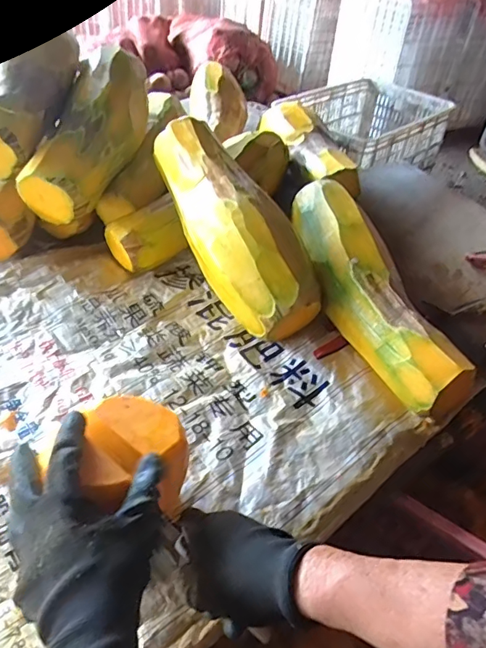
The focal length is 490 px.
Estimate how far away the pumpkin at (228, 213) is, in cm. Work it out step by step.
Opposite edges: (175, 119), (292, 336)
True size ≈ 32.5 cm
Size in pixels = √((292 − 175)² + (336 − 119)²) = 247 px
Depth = focal length × true size ÷ size in pixels = 490 × 32.5 ÷ 247 = 64.5 cm
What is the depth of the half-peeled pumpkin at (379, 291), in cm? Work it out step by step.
Opposite edges: (297, 193), (450, 412)
True size ≈ 35.1 cm
Size in pixels = √((450 − 297)² + (412 − 193)²) = 267 px
Depth = focal length × true size ÷ size in pixels = 490 × 35.1 ÷ 267 = 64.4 cm
